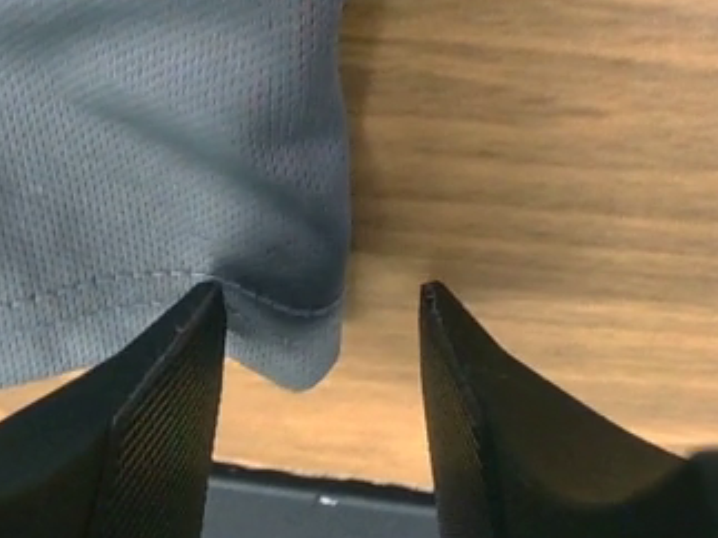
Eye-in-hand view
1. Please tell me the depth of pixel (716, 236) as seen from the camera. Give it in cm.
13.6 centimetres
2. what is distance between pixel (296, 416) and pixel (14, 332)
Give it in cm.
6.6 centimetres
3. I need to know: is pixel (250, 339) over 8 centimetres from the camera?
yes
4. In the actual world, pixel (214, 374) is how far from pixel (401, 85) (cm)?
5.2 centimetres
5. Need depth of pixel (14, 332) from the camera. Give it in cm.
15.0 centimetres
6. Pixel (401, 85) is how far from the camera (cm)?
12.3 centimetres
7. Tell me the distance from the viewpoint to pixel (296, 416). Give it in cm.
19.3 centimetres
